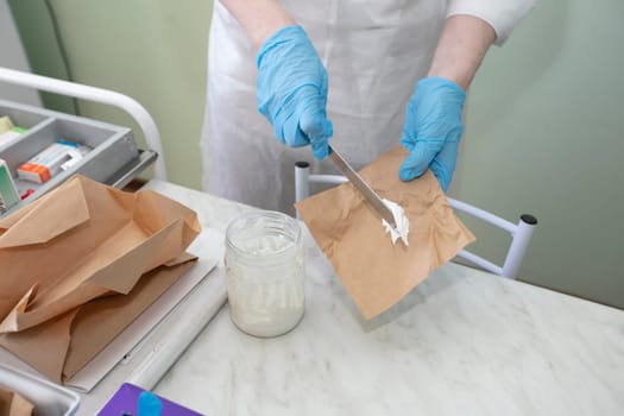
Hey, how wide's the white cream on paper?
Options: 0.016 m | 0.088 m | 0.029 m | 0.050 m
0.029 m
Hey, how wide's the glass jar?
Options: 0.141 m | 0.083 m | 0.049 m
0.083 m
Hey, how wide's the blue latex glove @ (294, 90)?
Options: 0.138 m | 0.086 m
0.086 m
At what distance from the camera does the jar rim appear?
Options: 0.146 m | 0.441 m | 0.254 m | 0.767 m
0.767 m
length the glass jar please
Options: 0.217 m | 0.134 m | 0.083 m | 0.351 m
0.134 m
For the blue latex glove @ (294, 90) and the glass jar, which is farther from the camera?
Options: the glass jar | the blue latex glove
the blue latex glove
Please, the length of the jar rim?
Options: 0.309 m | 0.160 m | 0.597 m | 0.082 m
0.082 m
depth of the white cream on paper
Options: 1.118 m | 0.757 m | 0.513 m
0.757 m
